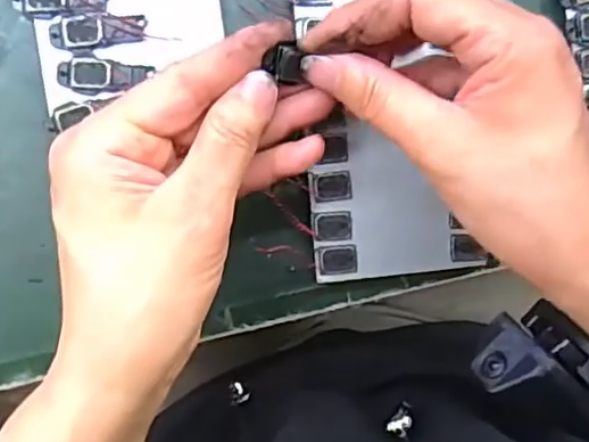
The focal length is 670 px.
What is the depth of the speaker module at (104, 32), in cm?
29.1
